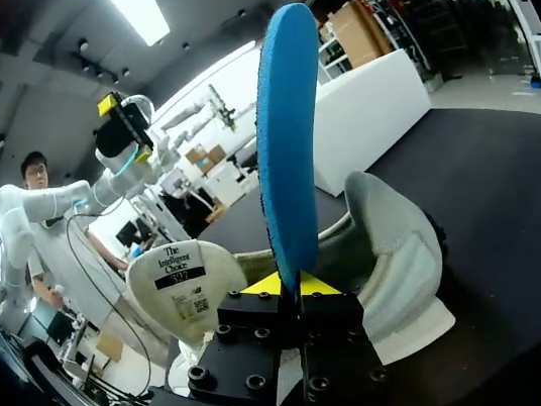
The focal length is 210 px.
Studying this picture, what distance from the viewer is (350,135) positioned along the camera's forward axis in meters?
0.303

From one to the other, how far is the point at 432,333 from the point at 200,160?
174.90 inches

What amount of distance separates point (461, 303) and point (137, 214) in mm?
2230

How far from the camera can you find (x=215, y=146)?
4.192 meters

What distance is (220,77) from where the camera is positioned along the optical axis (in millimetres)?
4032

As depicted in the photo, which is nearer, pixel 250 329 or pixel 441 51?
pixel 250 329

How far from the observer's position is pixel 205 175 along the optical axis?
4241mm

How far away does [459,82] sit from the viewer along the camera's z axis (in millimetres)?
1734

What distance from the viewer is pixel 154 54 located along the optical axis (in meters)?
2.945

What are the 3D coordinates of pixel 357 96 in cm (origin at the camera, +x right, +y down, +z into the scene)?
(13.3, -16.7, 28.4)

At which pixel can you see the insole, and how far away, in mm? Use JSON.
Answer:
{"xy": [288, 129], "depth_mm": 83}

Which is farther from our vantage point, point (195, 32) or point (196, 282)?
point (195, 32)

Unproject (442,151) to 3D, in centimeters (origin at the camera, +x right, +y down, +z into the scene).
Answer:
(24.1, -7.1, 22.4)

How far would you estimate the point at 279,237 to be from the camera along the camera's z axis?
0.094m

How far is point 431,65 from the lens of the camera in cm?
199.6

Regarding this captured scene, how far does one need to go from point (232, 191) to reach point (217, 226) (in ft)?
10.604

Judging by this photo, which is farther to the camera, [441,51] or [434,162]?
[441,51]
